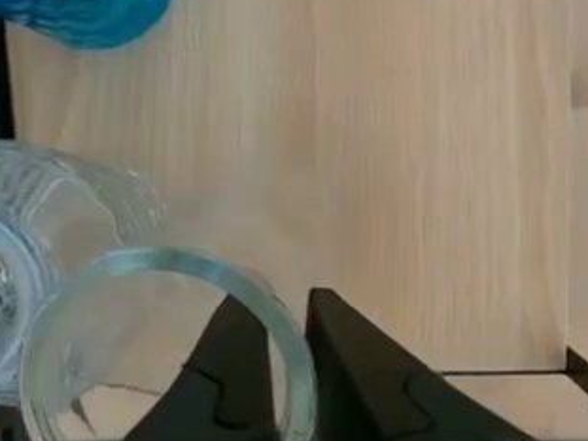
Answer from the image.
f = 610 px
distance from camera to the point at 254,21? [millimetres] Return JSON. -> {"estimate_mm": 223}
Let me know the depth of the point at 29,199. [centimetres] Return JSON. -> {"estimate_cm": 14.2}
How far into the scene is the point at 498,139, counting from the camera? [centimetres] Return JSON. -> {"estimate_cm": 22.9}
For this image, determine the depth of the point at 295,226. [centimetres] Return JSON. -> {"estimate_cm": 23.5}
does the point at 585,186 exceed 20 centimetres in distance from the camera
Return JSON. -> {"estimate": true}
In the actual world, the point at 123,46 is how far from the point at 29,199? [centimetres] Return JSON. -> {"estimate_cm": 9.9}
